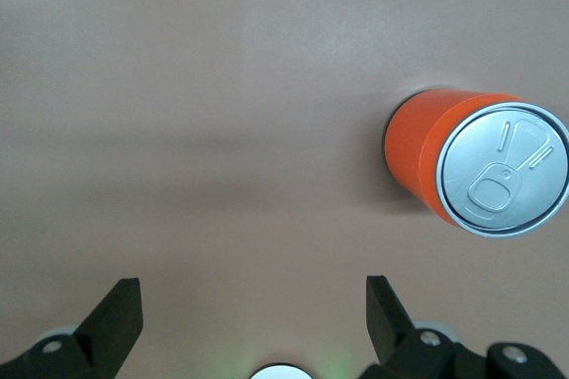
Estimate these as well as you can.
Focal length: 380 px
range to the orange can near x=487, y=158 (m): 0.440
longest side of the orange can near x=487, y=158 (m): 0.249
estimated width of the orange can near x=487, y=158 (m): 0.163
